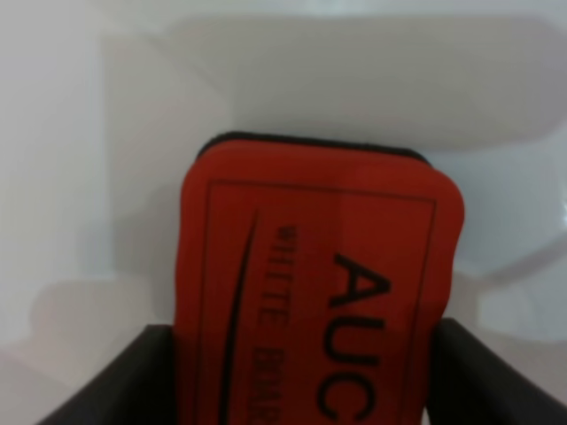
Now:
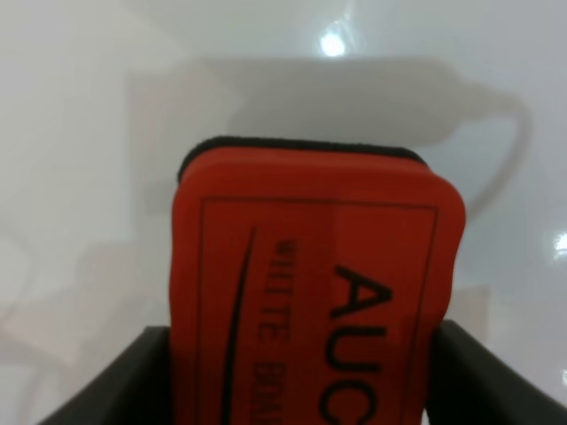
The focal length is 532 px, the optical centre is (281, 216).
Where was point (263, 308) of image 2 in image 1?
moved
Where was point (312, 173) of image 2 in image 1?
moved
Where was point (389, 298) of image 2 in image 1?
moved
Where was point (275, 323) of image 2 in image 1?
moved
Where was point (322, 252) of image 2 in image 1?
moved
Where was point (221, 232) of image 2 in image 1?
moved
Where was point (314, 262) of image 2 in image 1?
moved
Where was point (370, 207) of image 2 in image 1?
moved
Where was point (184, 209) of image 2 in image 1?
moved
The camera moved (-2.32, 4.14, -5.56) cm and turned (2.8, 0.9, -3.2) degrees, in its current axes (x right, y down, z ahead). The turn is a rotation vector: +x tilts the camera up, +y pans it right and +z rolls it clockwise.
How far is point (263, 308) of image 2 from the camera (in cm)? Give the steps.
Match in image 1: it moved, so can't triangulate
Depth ≈ 10.7 cm
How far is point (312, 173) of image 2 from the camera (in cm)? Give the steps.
Match in image 1: it moved, so can't triangulate
Depth ≈ 10.0 cm
